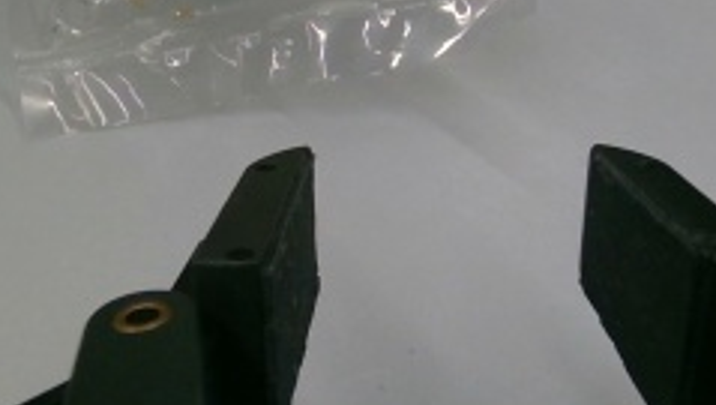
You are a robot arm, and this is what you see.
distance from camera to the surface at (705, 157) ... 230 mm
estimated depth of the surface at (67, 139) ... 242 mm
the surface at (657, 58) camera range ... 270 mm
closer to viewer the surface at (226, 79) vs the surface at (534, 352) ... the surface at (534, 352)
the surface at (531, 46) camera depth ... 277 mm
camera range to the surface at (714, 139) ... 236 mm
